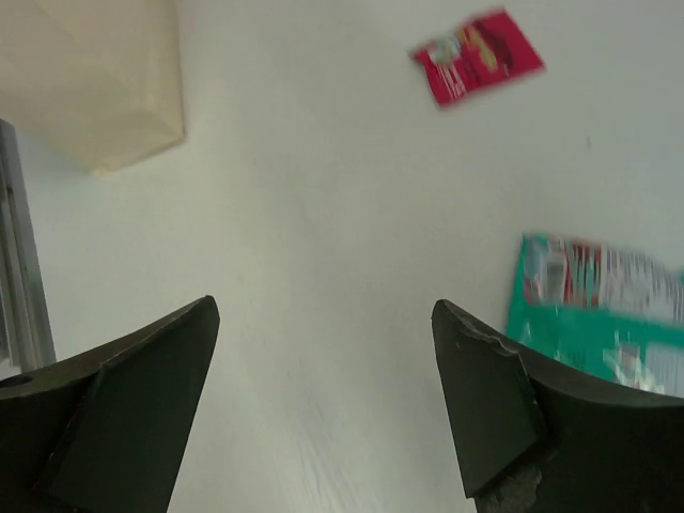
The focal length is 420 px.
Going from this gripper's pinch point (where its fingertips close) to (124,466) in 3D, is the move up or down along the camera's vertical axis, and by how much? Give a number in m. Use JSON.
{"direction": "down", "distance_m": 0.026}

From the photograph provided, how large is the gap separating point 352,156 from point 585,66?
0.751 feet

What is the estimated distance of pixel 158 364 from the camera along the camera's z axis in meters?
0.102

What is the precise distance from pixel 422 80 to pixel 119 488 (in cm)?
42.3

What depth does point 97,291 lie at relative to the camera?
1.396ft

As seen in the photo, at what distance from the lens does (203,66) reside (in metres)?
0.500

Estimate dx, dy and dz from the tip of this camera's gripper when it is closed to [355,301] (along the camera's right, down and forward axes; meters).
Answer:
(0.017, 0.017, 0.209)

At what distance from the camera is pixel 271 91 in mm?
461

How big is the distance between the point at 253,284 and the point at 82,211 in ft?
0.787

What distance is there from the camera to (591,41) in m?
0.387

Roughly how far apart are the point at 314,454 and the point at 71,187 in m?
0.412

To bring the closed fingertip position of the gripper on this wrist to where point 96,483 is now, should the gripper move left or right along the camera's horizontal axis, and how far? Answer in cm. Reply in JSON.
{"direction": "left", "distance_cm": 4.0}

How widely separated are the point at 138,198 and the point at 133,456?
0.421 m

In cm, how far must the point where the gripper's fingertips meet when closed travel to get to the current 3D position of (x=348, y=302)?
21.1

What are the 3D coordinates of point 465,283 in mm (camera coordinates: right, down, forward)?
(100, 17, 342)

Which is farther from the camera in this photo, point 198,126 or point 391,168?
point 198,126

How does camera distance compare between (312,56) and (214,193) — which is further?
(312,56)

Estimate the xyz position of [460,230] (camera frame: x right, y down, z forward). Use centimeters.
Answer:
(10.0, -2.8, 35.7)

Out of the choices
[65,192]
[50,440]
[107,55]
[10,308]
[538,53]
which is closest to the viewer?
[50,440]

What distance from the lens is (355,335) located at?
0.349 m

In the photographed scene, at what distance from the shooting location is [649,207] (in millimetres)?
327

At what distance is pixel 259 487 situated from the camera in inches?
12.82

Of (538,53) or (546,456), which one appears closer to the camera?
(546,456)

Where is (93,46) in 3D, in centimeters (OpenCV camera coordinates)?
(-21.3, -18.5, 35.4)

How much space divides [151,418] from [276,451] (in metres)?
0.260

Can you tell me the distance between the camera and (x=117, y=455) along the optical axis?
0.274 ft

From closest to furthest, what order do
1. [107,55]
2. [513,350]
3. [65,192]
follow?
[513,350]
[107,55]
[65,192]
